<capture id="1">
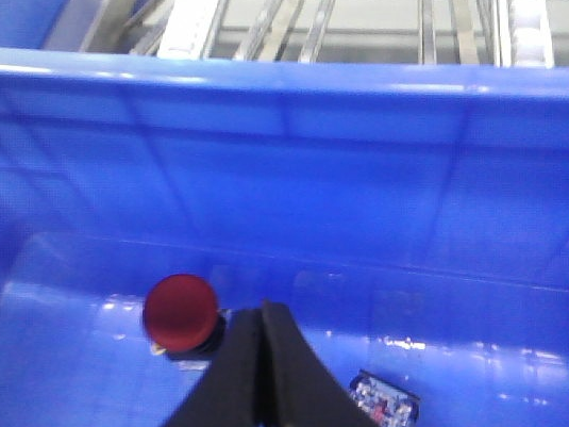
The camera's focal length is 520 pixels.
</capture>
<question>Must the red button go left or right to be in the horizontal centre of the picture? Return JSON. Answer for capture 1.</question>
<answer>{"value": "right"}</answer>
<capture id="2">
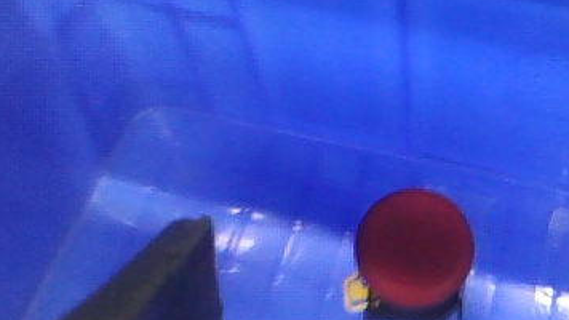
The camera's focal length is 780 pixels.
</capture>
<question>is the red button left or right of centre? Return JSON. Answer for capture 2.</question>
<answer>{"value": "right"}</answer>
